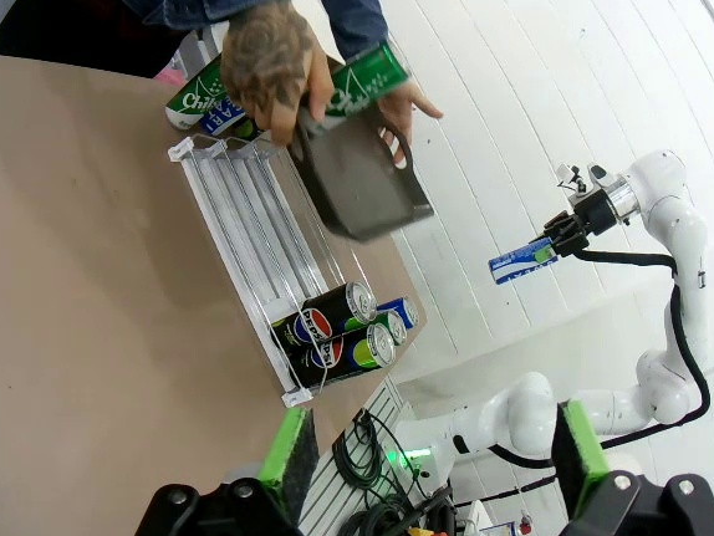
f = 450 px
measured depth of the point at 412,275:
218.0 cm.
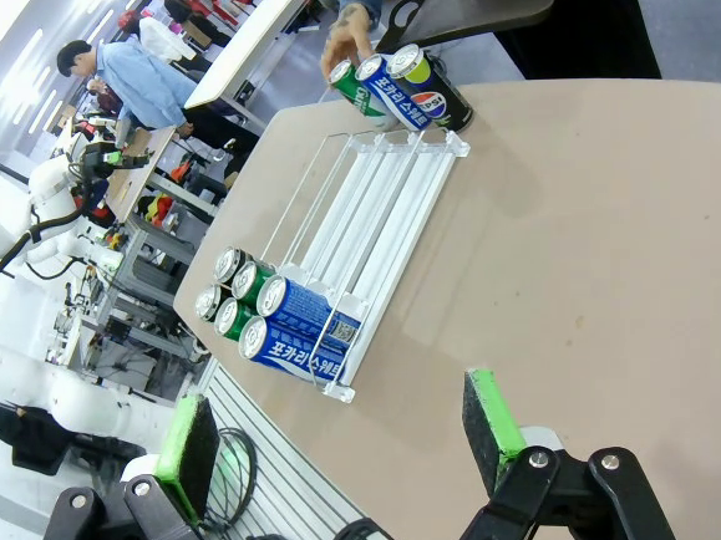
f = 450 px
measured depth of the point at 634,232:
38.9 cm.
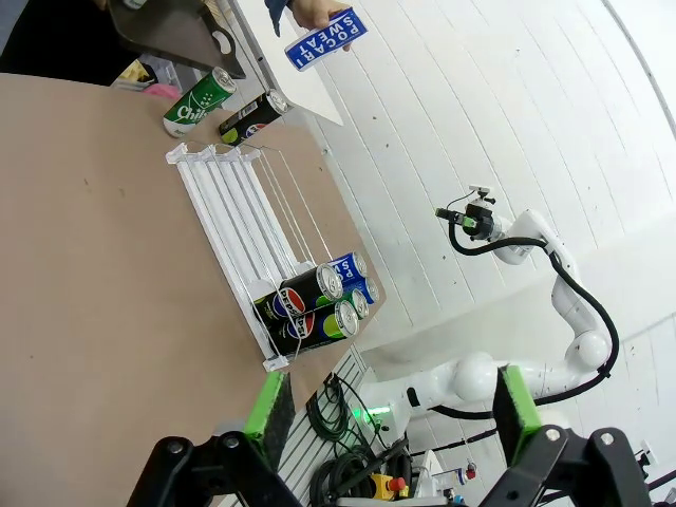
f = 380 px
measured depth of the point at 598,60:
155.8 cm.
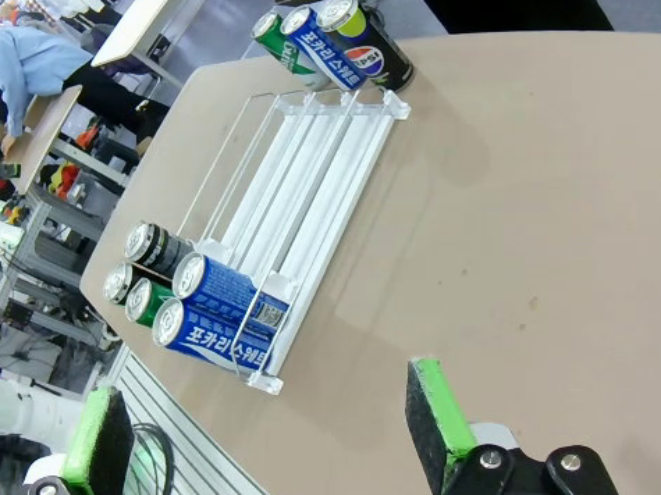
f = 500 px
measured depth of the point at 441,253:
49.3 cm.
